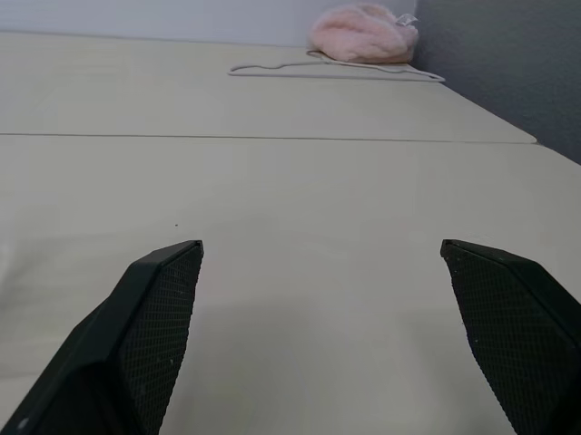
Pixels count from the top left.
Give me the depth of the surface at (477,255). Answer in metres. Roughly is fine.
0.09 metres.

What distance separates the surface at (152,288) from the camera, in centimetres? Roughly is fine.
7 centimetres.

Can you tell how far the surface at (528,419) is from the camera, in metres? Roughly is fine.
0.07 metres.

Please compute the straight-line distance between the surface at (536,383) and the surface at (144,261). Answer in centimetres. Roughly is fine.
8 centimetres.

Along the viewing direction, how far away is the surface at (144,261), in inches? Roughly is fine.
3 inches.

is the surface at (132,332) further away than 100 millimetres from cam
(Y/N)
N.

